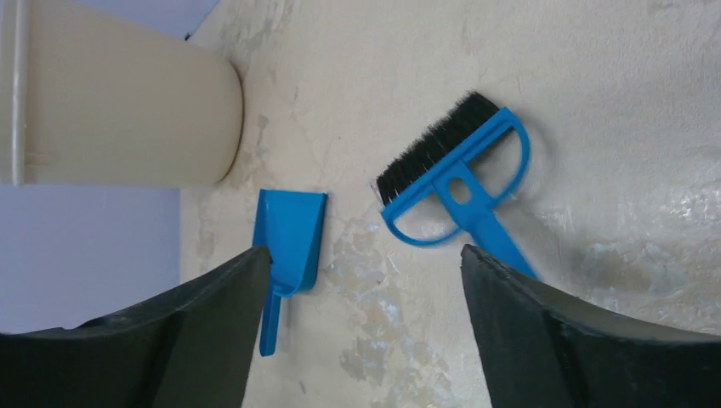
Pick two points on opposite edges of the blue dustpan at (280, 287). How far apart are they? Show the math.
Physical size ≈ 18.2 cm
Opposite edges: (273, 352), (293, 191)
Size in the image = √((293 − 273)² + (352 − 191)²) = 162 px
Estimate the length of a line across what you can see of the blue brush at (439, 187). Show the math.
Physical size ≈ 9.3 cm
Opposite edges: (379, 191), (519, 184)
Size in the image = √((519 − 379)² + (191 − 184)²) = 140 px
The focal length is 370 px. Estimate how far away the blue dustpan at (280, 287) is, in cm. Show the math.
Depth = focal length × physical size / size in the image = 370 × 18.2 / 162 = 41.6 cm
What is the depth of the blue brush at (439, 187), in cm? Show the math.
Depth = focal length × physical size / size in the image = 370 × 9.3 / 140 = 24.6 cm
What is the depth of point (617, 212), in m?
0.189
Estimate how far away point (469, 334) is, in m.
0.250
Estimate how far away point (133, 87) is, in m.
0.416
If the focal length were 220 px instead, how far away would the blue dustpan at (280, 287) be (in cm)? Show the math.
Depth = focal length × physical size / size in the image = 220 × 18.2 / 162 = 24.7 cm
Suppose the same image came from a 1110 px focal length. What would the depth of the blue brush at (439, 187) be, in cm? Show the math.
Depth = focal length × physical size / size in the image = 1110 × 9.3 / 140 = 73.7 cm
